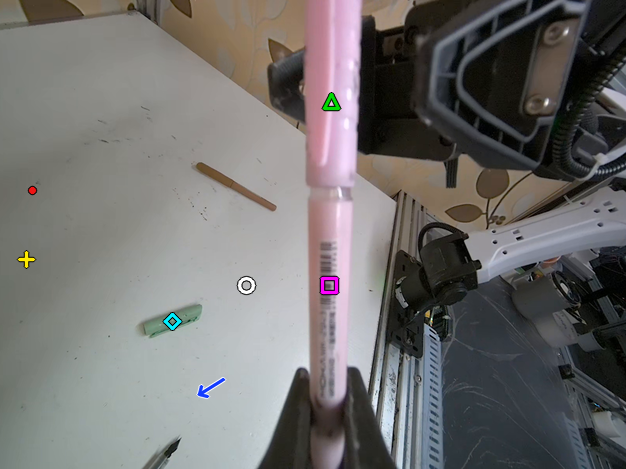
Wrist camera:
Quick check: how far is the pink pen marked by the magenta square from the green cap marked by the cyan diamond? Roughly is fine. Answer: Taking depth into account, the pink pen marked by the magenta square and the green cap marked by the cyan diamond are 29 centimetres apart.
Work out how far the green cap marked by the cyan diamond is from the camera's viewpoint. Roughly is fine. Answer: Along the camera's viewing axis, the green cap marked by the cyan diamond is 30 centimetres out.
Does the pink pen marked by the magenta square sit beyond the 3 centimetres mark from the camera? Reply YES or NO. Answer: YES
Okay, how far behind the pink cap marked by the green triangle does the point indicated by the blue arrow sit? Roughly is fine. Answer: The offset in depth of the point indicated by the blue arrow relative to the pink cap marked by the green triangle is 23 centimetres.
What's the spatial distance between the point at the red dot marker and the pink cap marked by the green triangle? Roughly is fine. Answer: The distance from the point at the red dot marker to the pink cap marked by the green triangle is 41 centimetres.
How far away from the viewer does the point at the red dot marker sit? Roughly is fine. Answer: The image puts the point at the red dot marker at a depth of 32 centimetres.
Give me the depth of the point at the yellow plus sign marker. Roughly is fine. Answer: The scene depth at the point at the yellow plus sign marker is 28 centimetres.
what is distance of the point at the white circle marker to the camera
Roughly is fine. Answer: Judging by eye, the point at the white circle marker is 37 centimetres from the camera.
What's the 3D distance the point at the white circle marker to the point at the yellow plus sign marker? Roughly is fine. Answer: The estimated distance from the point at the yellow plus sign marker to the point at the white circle marker is 22 centimetres.
